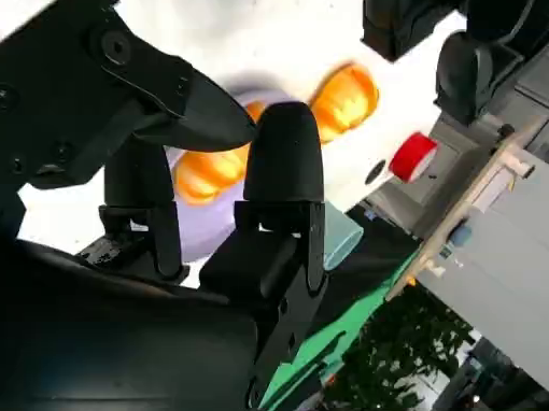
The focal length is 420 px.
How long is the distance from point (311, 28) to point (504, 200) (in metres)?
1.78

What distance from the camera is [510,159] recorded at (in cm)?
165.6

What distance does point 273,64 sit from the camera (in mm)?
360

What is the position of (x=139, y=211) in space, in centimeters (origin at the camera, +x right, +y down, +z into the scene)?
(-4.1, 0.2, 12.6)

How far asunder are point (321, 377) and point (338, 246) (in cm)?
88.3

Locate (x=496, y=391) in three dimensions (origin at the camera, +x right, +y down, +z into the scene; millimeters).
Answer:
(1992, 1668, 3725)

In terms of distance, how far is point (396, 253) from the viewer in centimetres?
108.9

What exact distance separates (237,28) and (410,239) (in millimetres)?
945

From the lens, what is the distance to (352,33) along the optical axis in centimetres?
41.6

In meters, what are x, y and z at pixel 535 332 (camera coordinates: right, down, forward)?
(1.254, 0.615, 2.013)

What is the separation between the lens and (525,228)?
1846mm

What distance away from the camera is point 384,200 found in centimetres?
207.5

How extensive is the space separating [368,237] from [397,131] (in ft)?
1.44

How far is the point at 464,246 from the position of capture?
2.06 m

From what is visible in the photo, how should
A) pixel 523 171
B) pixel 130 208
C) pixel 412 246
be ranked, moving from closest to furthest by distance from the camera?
1. pixel 130 208
2. pixel 412 246
3. pixel 523 171

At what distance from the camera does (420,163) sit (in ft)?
2.52

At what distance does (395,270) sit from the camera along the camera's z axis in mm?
1060

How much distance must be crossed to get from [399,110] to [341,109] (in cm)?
25.6

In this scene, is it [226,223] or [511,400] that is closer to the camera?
[226,223]

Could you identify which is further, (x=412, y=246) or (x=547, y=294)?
(x=547, y=294)

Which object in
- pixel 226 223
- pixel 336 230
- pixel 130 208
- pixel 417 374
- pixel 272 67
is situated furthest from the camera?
pixel 417 374

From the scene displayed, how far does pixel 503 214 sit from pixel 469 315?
0.62 m
